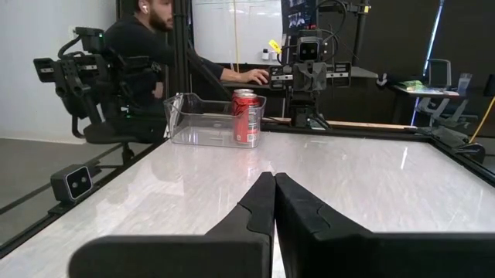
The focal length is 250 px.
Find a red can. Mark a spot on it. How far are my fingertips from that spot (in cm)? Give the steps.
Where the fingertips would meet: at (275, 183), depth ≈ 10.9 cm
Red can: at (244, 99), depth ≈ 64.5 cm
Forward = object depth - fingertip depth = 64.5 - 10.9 = 53.6 cm
Right of the fingertips ≈ -2.7 cm
Down from the fingertips ≈ -12.3 cm
Distance = √(forward² + right² + down²) = √(53.6² + (-2.7)² + (-12.3)²) = 55.1 cm
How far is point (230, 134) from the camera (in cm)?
63.3
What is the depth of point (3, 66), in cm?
255.8
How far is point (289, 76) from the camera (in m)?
0.583
